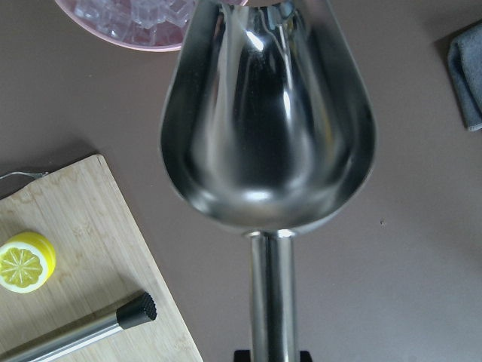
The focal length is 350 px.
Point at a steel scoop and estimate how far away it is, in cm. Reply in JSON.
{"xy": [268, 135], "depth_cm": 10.8}
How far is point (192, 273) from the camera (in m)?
0.418
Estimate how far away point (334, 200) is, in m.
0.118
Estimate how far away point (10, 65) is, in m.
0.377
